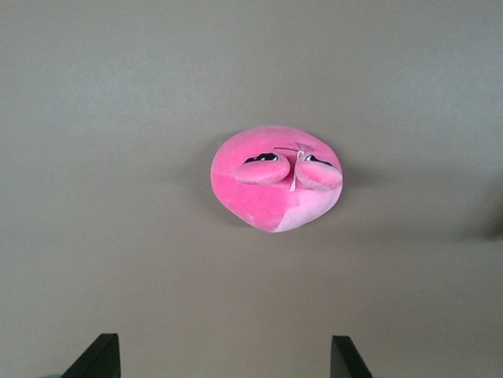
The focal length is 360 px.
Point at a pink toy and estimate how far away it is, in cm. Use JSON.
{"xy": [276, 175], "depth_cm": 38.7}
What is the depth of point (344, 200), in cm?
55.9
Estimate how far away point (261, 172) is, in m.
0.386
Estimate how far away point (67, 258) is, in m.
0.612
